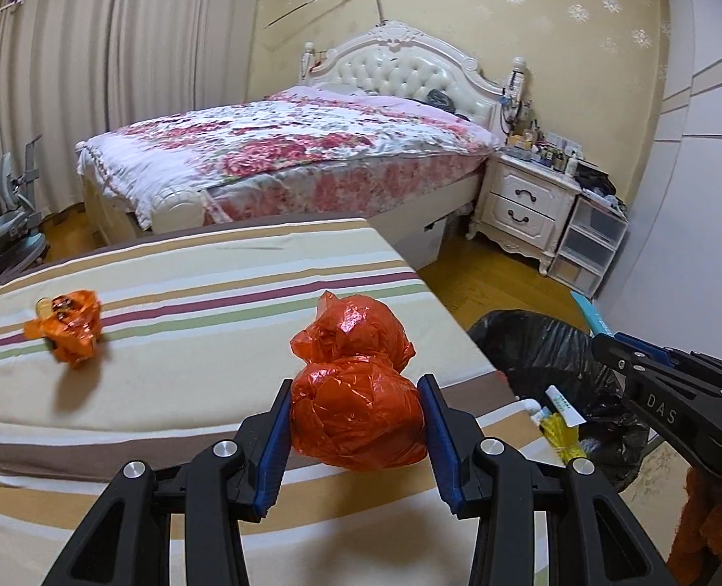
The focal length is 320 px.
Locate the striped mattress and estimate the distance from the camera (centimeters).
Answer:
(171, 375), 17.9 centimeters

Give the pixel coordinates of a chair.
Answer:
(14, 219)

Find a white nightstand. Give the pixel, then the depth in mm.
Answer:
(525, 203), 1508 mm

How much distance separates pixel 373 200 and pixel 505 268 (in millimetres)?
1030

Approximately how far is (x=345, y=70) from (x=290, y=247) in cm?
251.5

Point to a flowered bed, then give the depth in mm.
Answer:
[275,151], 634 mm

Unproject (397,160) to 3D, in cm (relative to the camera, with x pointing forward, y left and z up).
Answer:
(90.5, -11.1, 40.1)

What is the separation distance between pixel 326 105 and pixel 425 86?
70.8 centimetres

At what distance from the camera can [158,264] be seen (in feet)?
0.904

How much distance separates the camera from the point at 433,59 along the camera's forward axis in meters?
1.722

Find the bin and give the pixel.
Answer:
(551, 344)

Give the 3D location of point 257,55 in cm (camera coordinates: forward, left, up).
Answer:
(239.8, 101.1, 236.5)

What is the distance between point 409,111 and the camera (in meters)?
1.560

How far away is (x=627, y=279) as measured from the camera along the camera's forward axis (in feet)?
3.278

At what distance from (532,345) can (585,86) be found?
198.5 centimetres

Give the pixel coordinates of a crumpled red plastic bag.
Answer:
[353, 401]

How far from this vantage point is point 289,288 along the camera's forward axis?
0.869 feet

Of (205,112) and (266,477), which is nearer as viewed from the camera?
(266,477)

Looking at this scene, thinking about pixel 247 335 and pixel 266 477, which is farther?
pixel 247 335

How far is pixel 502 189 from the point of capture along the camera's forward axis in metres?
1.554

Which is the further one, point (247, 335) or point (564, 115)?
point (564, 115)

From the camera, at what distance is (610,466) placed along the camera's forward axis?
0.816 ft

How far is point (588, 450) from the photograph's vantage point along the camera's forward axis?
0.295m
